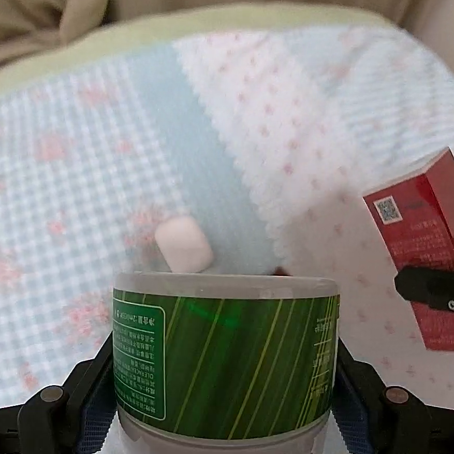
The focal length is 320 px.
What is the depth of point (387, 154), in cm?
37.1
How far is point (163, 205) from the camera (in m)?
0.31
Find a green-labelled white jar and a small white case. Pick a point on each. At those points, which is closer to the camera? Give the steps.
Green-labelled white jar: at (225, 348), depth: about 7.2 cm
Small white case: at (184, 244), depth: about 30.0 cm
Comparison: 7.2 < 30.0
Closer: green-labelled white jar
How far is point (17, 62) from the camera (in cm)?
37.3
